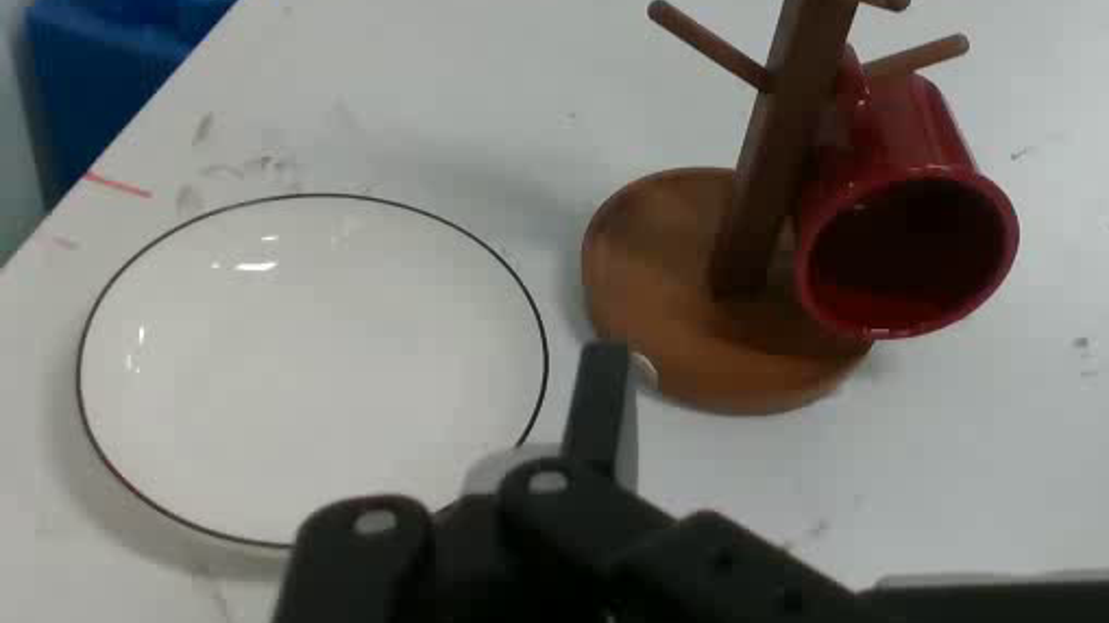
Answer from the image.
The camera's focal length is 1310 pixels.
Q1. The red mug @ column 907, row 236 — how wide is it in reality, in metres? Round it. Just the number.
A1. 0.09

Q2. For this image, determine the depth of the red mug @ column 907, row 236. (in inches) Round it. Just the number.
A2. 25

